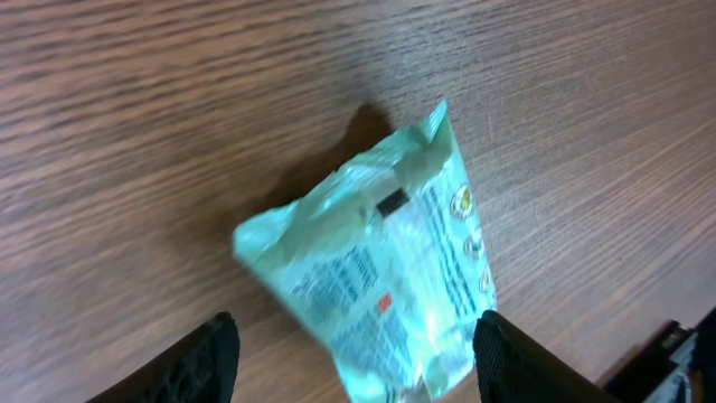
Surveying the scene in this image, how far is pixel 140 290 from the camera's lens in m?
0.110

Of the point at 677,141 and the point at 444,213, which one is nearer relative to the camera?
the point at 444,213

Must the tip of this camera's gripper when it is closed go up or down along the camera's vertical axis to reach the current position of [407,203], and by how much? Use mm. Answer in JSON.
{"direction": "up", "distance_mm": 33}

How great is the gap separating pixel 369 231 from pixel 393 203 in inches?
0.44

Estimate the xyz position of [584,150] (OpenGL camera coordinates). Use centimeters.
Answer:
(12.6, 2.9, -20.2)

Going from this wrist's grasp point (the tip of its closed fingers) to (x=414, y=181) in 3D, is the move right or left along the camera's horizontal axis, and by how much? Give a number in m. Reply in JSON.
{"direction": "right", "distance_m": 0.018}

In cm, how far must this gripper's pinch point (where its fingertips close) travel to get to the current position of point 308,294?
2.2

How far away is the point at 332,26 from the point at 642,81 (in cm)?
19.9

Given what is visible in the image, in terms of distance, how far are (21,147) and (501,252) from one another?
0.637ft

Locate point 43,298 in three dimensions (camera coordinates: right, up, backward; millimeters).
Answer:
(-86, -26, -98)

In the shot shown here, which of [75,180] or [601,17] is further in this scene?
[601,17]

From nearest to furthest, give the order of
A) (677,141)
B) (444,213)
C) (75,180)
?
(75,180)
(444,213)
(677,141)

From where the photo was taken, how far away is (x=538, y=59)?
6.40 inches

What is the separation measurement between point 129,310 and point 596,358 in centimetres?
35.4

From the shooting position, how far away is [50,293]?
98 mm

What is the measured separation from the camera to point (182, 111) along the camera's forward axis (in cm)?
10.1

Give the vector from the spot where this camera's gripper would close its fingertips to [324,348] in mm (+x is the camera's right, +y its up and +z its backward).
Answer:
(-13, -28, -58)

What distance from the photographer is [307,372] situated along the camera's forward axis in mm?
153

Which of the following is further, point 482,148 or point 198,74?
point 482,148

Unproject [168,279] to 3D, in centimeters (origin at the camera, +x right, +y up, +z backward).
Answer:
(-5.9, -2.4, -11.3)

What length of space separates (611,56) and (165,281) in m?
0.230

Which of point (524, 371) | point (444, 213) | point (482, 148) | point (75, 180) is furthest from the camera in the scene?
point (482, 148)

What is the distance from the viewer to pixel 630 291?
0.983 ft

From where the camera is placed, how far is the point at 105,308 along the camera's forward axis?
0.106 metres

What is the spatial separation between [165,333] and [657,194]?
32.5 cm

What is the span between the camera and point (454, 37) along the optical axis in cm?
13.7

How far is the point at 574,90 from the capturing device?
0.181 m
